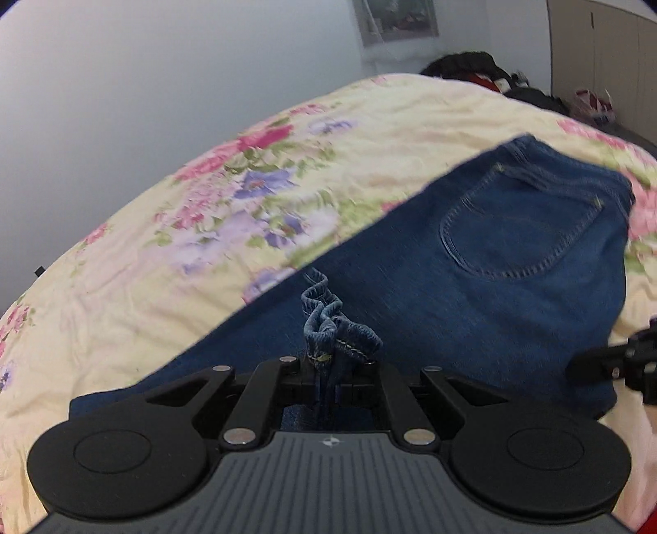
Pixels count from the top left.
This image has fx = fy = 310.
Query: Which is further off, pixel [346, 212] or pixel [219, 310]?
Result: pixel [346, 212]
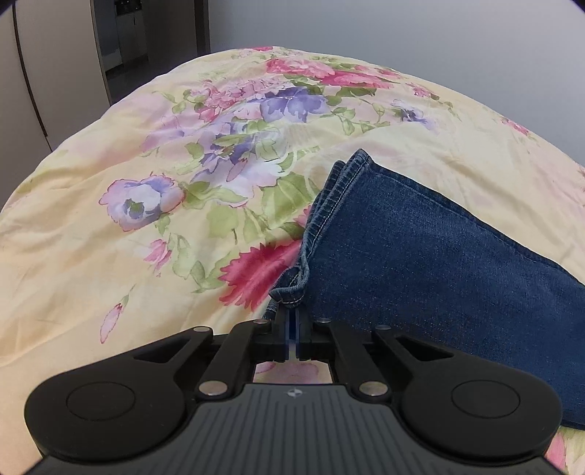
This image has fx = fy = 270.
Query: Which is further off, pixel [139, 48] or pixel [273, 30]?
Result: pixel [139, 48]
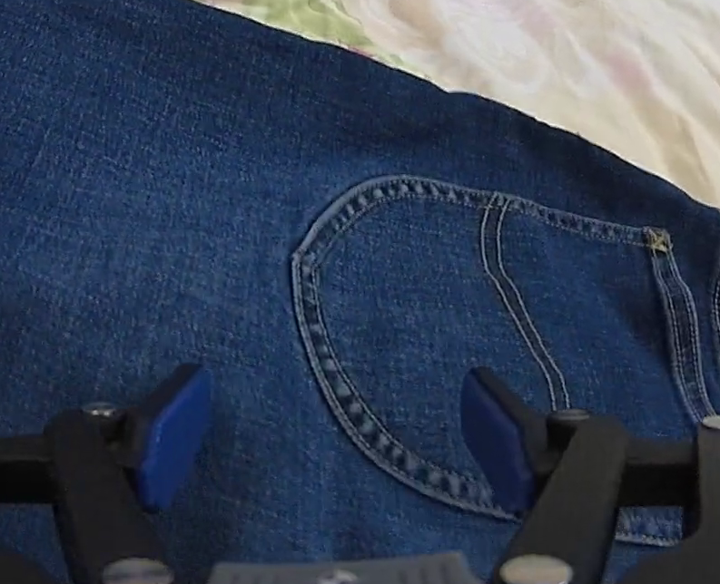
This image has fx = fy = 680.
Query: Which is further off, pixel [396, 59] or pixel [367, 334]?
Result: pixel [396, 59]
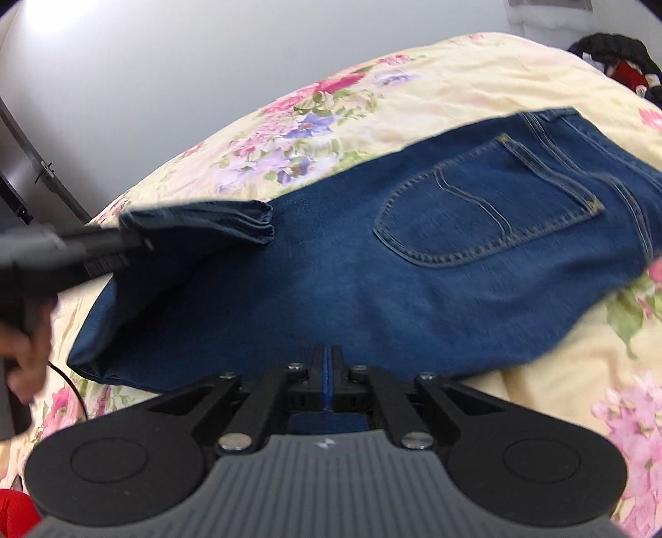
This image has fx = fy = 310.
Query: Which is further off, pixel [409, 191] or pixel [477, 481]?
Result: pixel [409, 191]
